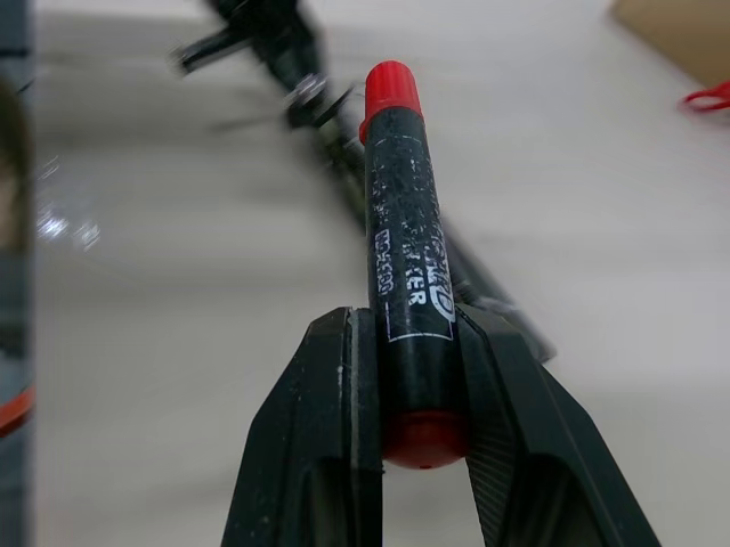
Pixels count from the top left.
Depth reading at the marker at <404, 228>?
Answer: Roughly 3.8 inches
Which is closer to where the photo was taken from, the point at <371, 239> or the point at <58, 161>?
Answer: The point at <371, 239>
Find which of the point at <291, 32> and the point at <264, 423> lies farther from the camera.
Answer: The point at <291, 32>
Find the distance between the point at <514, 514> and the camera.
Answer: Roughly 2.5 inches
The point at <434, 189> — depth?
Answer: Roughly 4.4 inches
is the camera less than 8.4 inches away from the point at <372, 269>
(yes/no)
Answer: Yes
